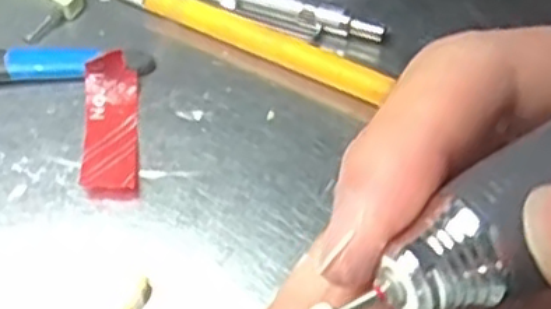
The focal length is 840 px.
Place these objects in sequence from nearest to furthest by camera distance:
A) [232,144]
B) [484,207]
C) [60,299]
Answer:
[484,207] < [60,299] < [232,144]

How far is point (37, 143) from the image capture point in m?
0.24

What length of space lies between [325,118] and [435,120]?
122mm

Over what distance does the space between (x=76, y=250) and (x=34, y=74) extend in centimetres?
6.2

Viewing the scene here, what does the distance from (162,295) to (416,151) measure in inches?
4.38

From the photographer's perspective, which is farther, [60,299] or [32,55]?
[32,55]

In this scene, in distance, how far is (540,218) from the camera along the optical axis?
11.3 centimetres

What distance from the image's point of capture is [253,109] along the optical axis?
25.2 cm

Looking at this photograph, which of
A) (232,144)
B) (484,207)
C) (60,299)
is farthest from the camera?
(232,144)

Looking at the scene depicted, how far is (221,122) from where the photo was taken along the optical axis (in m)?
0.25

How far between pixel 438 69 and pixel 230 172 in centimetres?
10.9

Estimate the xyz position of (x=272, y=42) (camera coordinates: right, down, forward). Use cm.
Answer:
(-0.1, -3.4, 26.0)

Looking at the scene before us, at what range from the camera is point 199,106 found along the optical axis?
25.4cm

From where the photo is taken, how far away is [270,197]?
0.23m

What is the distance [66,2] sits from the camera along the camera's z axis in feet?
0.91

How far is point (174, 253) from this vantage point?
0.23m

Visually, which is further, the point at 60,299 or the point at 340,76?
the point at 340,76

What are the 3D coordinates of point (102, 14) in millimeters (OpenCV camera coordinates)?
(-57, -46, 275)

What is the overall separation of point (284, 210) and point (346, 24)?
0.07 m

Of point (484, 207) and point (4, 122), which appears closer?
point (484, 207)

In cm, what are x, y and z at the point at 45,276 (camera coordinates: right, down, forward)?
(-6.1, 3.3, 22.1)

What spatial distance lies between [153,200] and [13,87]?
6.2cm

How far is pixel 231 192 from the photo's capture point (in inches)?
9.29
